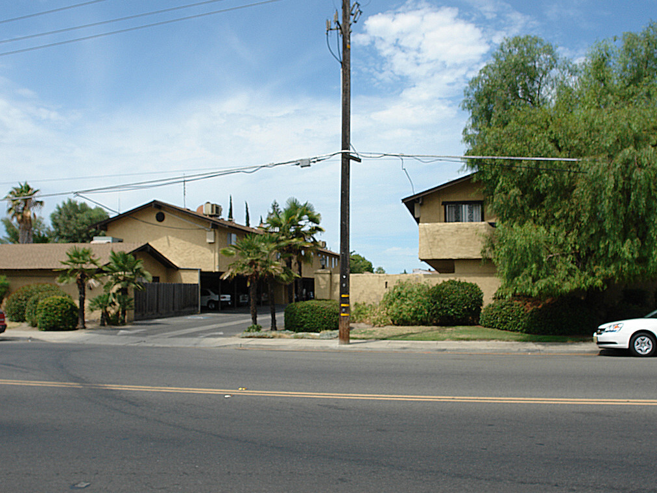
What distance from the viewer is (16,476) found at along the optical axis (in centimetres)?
522

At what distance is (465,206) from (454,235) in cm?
234

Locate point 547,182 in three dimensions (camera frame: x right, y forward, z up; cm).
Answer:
(670, 1584, 196)

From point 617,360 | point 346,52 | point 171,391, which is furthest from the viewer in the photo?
point 346,52

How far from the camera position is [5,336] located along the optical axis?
22.1 m

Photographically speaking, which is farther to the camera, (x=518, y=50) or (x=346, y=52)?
(x=518, y=50)

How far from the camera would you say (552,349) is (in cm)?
1487

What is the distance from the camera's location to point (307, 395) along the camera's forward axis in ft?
28.2

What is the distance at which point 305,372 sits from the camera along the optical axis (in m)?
11.1

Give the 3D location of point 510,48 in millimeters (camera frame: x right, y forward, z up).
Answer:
(8081, 23059, 8811)

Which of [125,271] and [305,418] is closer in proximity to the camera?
[305,418]

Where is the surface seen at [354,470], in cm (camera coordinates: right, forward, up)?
(25, 510, -217)

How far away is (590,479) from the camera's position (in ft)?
15.4

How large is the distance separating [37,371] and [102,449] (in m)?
7.08

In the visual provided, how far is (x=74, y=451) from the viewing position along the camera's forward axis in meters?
5.93

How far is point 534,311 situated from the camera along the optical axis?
17.8 m

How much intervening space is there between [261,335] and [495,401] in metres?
12.9

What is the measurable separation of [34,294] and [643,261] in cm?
2749

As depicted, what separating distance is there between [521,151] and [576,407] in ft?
35.7

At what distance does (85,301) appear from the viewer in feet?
92.2

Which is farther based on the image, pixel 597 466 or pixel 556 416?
pixel 556 416

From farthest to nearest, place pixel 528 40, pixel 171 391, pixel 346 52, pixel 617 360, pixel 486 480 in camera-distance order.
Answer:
pixel 528 40
pixel 346 52
pixel 617 360
pixel 171 391
pixel 486 480

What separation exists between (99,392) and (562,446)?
24.4 feet
